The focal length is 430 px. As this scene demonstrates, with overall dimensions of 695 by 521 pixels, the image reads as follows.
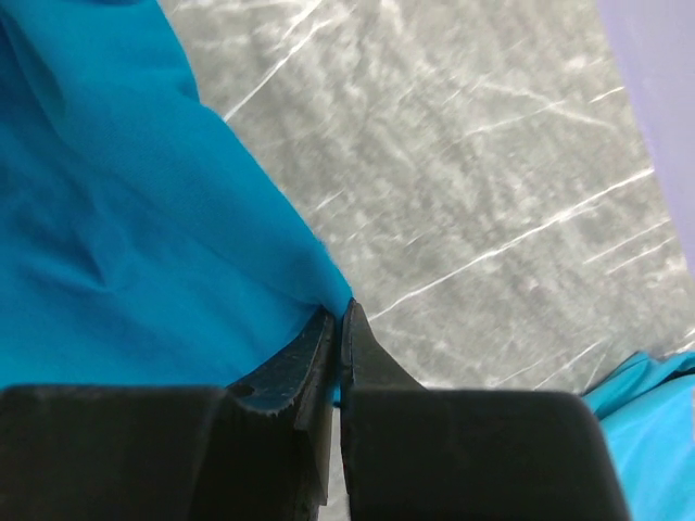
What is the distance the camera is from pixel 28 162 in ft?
0.514

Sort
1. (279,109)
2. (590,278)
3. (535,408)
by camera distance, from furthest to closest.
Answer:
(590,278), (279,109), (535,408)

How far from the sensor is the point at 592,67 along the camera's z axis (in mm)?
277

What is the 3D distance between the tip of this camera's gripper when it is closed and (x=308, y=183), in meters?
0.098

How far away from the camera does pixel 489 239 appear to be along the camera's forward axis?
27.3cm

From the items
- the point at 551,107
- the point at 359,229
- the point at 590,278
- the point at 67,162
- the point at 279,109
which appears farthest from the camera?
the point at 590,278

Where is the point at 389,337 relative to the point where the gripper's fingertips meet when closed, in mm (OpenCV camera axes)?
(26, 30, 111)

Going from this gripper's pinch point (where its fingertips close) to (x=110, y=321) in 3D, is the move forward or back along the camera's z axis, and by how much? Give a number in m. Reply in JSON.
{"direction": "forward", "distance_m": 0.020}

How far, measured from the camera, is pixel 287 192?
0.730 feet

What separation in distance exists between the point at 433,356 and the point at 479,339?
0.035 meters

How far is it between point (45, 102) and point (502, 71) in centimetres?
23.0

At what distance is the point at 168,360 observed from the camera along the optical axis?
0.583 feet

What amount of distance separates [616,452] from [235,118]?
0.346 m

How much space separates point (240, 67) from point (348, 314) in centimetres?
14.1

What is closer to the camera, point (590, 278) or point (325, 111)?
point (325, 111)

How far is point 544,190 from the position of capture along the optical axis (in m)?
0.282

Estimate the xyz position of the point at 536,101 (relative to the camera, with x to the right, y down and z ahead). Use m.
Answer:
(0.114, -0.098, 0.267)

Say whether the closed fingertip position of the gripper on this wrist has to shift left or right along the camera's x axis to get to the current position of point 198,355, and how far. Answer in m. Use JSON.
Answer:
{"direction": "left", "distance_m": 0.061}

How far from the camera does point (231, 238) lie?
15.6 centimetres

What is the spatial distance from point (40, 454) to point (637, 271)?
0.385 metres

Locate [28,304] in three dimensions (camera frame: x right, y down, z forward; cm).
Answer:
(-12.7, 1.8, 16.4)

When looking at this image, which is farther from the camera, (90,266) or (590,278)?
(590,278)

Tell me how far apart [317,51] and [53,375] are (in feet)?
0.613

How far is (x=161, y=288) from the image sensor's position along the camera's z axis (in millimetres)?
172

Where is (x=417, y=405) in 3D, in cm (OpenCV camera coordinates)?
(0.5, 1.1, 3.3)

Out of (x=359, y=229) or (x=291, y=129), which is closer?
(x=291, y=129)

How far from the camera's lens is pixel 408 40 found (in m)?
0.230
